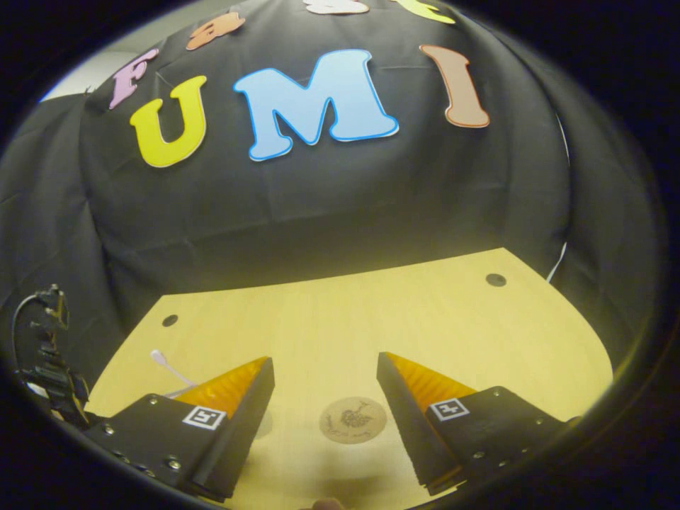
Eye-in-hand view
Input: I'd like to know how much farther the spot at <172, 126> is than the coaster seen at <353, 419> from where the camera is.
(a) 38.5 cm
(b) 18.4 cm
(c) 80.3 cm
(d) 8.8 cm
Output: b
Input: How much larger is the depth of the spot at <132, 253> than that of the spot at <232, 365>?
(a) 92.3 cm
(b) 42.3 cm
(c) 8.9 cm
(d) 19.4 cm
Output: d
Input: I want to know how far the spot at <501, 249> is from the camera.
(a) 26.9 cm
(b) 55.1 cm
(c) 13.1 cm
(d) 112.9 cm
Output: b
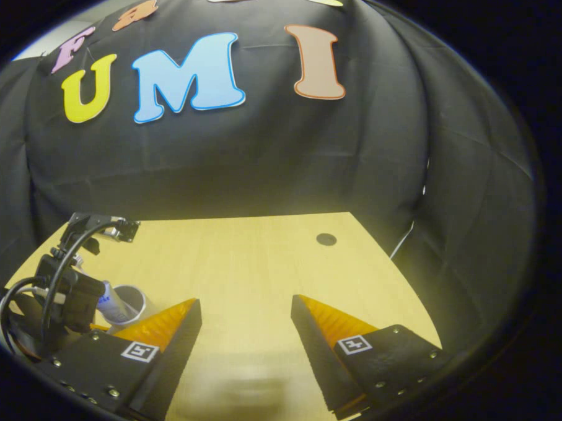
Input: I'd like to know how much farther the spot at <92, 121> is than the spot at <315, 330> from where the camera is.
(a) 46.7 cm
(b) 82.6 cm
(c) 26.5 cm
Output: c
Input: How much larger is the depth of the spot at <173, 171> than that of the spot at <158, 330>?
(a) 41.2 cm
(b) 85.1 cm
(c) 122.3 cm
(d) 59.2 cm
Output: a
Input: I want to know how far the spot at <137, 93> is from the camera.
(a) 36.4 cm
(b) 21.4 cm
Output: a
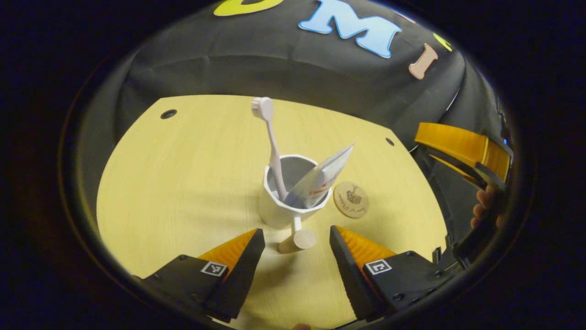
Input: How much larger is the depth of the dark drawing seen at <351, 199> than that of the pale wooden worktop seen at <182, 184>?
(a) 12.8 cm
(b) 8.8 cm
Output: b
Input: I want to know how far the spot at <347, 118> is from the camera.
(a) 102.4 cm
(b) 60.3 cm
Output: b
